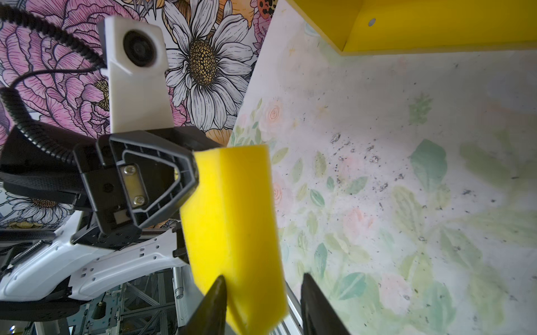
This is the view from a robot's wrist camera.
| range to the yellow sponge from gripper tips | 3.3 centimeters. |
